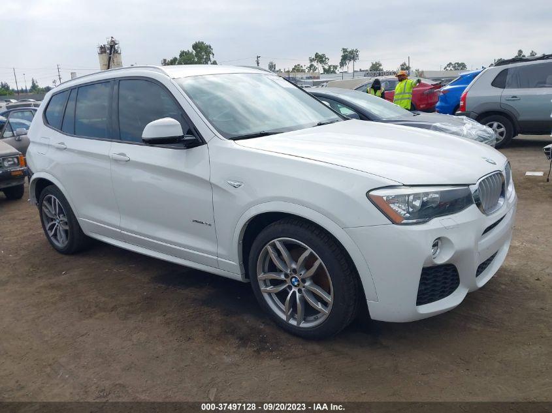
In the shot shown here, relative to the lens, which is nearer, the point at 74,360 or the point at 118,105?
the point at 74,360

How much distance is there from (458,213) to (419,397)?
1032 millimetres

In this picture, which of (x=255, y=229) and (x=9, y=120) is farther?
(x=9, y=120)

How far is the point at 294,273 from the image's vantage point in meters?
3.14

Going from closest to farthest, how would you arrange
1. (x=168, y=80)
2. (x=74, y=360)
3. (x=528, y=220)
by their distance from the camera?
(x=74, y=360) < (x=168, y=80) < (x=528, y=220)

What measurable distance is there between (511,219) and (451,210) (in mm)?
901

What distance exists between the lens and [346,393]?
2.67 metres

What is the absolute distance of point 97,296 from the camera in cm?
417

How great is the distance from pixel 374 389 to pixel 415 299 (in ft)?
1.77

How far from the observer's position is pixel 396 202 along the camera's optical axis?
2678 millimetres

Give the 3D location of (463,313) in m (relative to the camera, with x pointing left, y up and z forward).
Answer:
(-1.31, -0.75, 3.44)

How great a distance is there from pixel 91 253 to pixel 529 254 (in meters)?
4.35

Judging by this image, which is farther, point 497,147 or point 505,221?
point 497,147

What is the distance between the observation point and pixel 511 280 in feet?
12.8

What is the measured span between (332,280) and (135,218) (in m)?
1.92

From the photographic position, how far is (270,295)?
3.36 metres

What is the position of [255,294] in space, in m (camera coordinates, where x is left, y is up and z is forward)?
(0.14, -0.62, 3.43)

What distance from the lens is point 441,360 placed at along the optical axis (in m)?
2.91

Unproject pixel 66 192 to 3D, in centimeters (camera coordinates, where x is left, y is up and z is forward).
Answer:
(203, 14, 477)

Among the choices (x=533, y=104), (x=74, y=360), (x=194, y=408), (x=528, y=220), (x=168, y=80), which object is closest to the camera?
(x=194, y=408)

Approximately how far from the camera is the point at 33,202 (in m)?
5.40

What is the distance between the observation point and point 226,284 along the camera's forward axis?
13.9ft

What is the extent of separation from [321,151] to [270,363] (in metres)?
1.36
